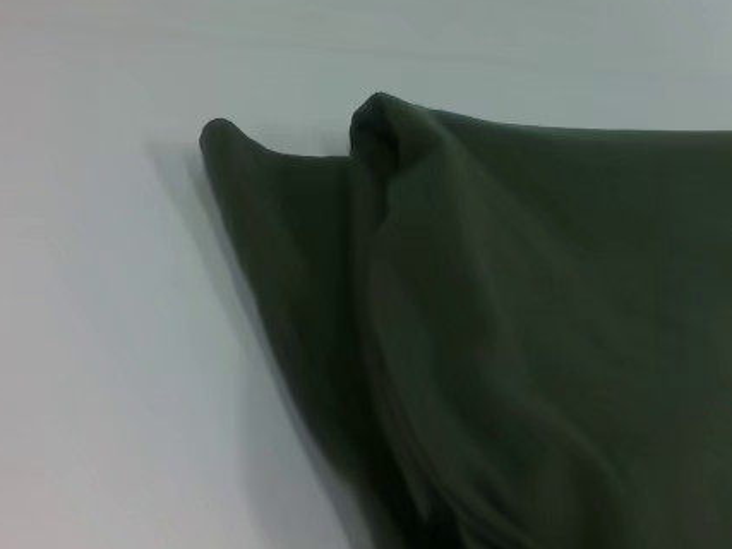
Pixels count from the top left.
What distance is there between the shirt near (631, 393) and the surface at (540, 309)? Approximately 0.033 metres
Less than 0.5 metres between the lens and the shirt near (631, 393)? Yes
How far is the surface at (516, 539) away from the surface at (108, 349)? Approximately 0.105 metres
Which one is more in the foreground, the surface at (108, 349) or the surface at (91, 103)? The surface at (108, 349)
what is distance of the surface at (516, 539) to the camera Approximately 0.210 metres
Measure the straight-line distance from the surface at (170, 273) to the surface at (163, 470). Approximately 0.062 metres
For this image, determine the depth of the surface at (102, 105). Approximately 0.317 metres
